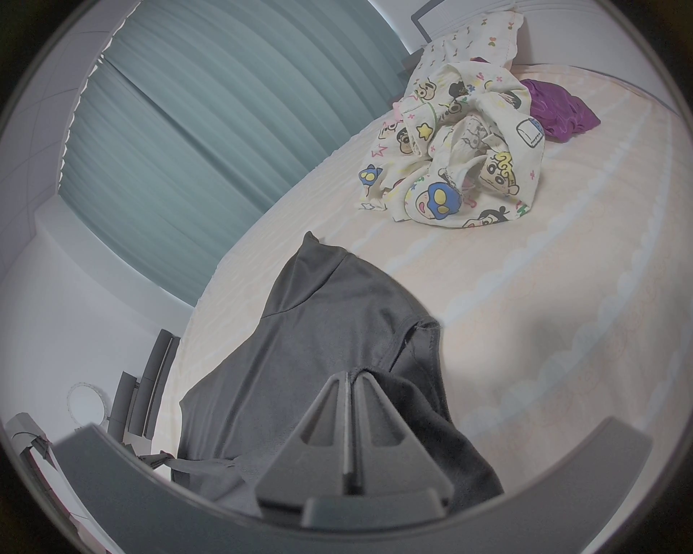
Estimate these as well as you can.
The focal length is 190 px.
how far away is the spot at pixel <239, 354> from the camera in this shot
Roughly is fine.
28 centimetres
What distance is there between the spot at pixel <239, 354> and the spot at pixel <227, 233>? Roughly is fine.
160 centimetres
which one is more distant the spot at pixel <227, 426> or the spot at pixel <312, 139>
The spot at pixel <312, 139>
For this image, determine the depth of the spot at pixel <290, 194>. Roughly is fine.
91 centimetres
Need the farther of the spot at pixel <455, 199> and the spot at pixel <212, 325> from the camera.
The spot at pixel <212, 325>
What's the range from the camera to the spot at pixel <227, 233>? Roughly is fine.
150 centimetres
